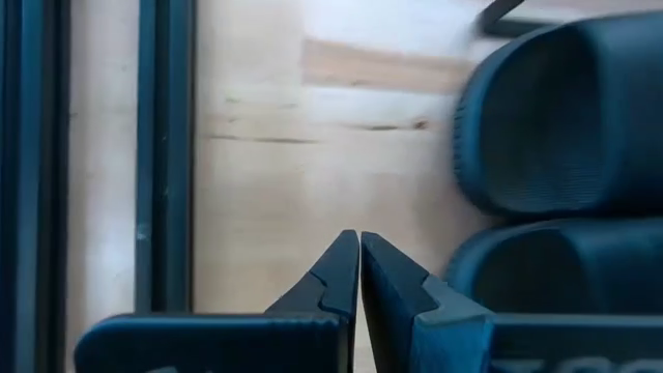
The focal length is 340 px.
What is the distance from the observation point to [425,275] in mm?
73

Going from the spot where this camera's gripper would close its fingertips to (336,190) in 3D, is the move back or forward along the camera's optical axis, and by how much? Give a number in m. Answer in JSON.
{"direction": "forward", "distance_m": 0.068}

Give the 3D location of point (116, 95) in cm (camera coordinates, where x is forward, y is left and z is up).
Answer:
(15.8, 10.4, 4.5)

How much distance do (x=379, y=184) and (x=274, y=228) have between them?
61 mm

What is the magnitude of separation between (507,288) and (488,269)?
0.044 feet

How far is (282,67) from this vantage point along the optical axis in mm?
174

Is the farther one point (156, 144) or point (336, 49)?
point (336, 49)

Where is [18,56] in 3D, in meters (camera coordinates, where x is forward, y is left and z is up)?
(0.141, 0.134, 0.057)

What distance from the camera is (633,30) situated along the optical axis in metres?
0.147

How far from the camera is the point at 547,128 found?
0.578 ft

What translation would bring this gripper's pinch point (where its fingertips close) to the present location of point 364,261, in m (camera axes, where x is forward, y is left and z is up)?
(-0.020, 0.002, 0.000)

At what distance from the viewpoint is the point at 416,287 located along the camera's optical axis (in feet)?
0.222

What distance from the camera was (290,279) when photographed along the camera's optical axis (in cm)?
17.3

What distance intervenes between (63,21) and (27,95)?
0.039 m

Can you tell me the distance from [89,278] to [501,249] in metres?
0.200

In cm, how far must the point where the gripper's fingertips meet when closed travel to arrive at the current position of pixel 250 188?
8.2

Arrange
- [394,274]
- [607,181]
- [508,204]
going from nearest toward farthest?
[394,274] → [607,181] → [508,204]

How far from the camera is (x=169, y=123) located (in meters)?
0.154

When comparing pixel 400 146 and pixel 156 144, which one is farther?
pixel 400 146

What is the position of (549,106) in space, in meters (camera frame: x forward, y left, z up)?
(0.175, -0.114, 0.044)

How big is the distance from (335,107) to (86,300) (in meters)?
0.153

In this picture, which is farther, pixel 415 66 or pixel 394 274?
pixel 415 66

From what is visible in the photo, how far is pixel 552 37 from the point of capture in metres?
0.161

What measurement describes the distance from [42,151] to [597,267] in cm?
24.1

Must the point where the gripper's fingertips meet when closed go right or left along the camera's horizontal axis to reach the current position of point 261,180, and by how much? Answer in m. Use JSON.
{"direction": "left", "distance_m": 0.047}

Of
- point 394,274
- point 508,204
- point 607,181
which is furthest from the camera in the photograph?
point 508,204

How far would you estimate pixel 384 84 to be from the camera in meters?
0.183
